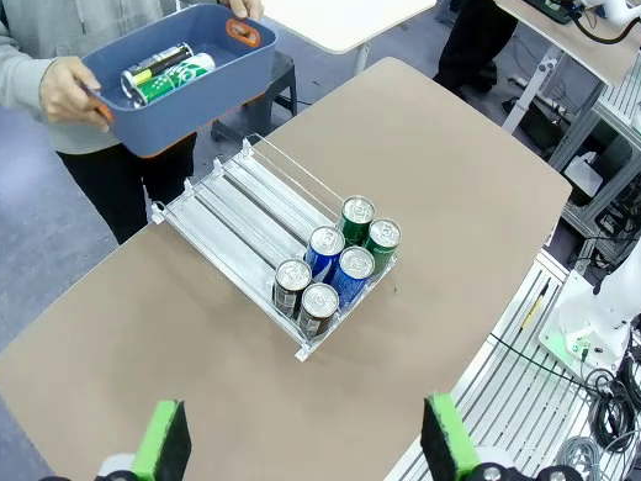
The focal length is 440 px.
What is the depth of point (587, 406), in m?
0.853
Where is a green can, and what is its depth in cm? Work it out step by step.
Position in the image: (382, 242)
Endpoints: (366, 243), (395, 250)
Apparent size = sqrt((395 - 366)^2 + (250 - 243)^2) = 30 px
Physical size ≈ 4.4 cm
Distance = focal length * physical size / apparent size = 440 * 4.4 / 30 = 64.5 cm
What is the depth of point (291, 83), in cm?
178.9
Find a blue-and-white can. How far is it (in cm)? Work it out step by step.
Position in the image: (355, 269)
Endpoints: (336, 272), (366, 282)
Apparent size = sqrt((366 - 336)^2 + (282 - 272)^2) = 32 px
Physical size ≈ 4.6 cm
Distance = focal length * physical size / apparent size = 440 * 4.6 / 32 = 63.2 cm
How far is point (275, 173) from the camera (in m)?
0.857
